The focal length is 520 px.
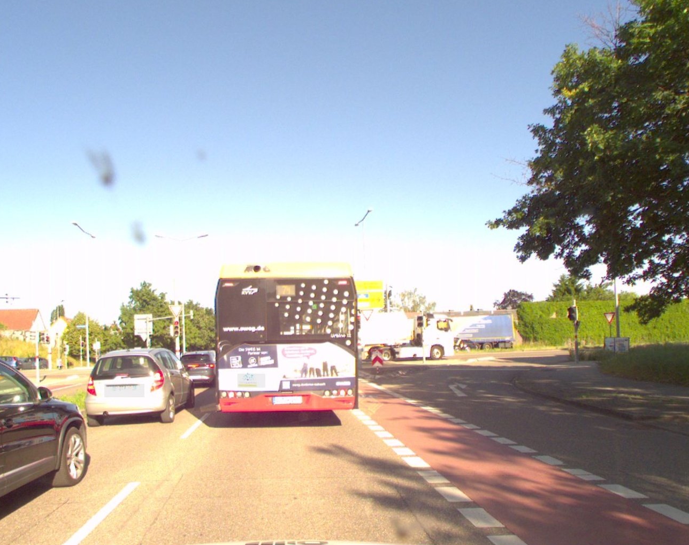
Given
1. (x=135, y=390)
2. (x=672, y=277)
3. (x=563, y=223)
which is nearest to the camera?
(x=135, y=390)

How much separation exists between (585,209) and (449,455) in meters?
8.65

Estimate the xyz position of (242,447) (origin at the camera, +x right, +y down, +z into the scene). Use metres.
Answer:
(-1.56, 2.60, 7.43)

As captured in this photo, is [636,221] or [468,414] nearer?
[468,414]

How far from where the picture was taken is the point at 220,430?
8.88 m

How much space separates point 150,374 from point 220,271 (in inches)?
107

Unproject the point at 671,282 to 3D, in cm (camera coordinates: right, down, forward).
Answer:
(990, 42, 1751)

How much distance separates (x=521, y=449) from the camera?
7515 millimetres

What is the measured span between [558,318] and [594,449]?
64.3m

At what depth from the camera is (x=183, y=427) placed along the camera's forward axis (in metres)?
9.33

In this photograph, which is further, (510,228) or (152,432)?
(510,228)

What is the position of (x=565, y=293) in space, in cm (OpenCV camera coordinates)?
(3145, 341, 8068)

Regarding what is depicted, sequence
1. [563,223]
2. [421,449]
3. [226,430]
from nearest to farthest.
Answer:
[421,449] < [226,430] < [563,223]

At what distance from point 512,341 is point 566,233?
45078mm

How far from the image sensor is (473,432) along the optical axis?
891cm

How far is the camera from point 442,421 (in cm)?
1022

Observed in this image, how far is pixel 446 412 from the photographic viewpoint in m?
11.6

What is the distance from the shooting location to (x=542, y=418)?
10704 mm

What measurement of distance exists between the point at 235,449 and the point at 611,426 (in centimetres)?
684

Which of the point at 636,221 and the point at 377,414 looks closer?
the point at 377,414

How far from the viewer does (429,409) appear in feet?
39.6

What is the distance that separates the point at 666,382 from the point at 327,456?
41.9ft

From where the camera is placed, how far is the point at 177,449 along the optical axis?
7.26 meters
